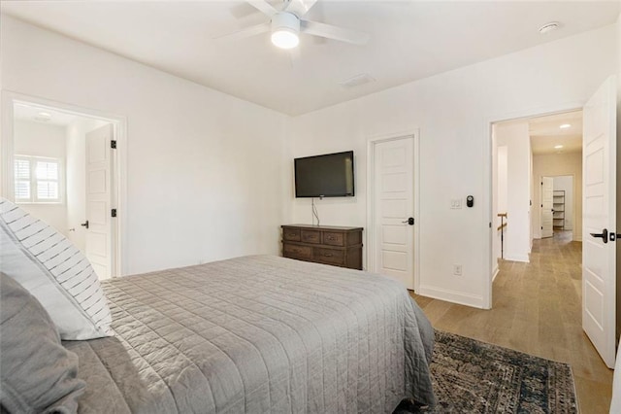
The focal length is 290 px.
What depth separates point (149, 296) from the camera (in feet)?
4.71

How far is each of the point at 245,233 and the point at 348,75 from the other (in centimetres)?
264

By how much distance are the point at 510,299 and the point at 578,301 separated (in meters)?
0.73

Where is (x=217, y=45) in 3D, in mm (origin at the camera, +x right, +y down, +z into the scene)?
(-914, -1593, 2812)

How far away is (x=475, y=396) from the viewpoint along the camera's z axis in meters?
1.74

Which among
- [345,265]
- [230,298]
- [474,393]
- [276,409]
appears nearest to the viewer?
[276,409]

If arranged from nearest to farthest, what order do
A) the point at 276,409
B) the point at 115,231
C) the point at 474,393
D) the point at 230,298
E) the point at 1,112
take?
1. the point at 276,409
2. the point at 230,298
3. the point at 474,393
4. the point at 1,112
5. the point at 115,231

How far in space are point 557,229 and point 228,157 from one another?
41.6ft

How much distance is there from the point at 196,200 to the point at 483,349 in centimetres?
344

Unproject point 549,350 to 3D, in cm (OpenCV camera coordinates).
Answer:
(191, 114, 228)

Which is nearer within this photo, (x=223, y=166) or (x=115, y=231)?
(x=115, y=231)

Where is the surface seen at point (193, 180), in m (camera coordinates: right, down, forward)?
(-1.52, -0.35, 3.70)

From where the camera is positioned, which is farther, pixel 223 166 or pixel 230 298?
pixel 223 166

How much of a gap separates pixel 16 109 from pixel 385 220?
5560 mm

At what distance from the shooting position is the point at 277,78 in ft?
11.7

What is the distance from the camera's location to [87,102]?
2816mm

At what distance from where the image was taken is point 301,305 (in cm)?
128

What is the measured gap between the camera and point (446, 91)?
3422 mm

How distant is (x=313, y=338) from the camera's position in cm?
107

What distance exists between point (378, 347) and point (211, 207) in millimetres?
3116

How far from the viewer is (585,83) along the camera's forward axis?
2.63 m

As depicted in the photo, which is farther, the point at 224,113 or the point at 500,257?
the point at 500,257

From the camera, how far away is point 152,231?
331 cm
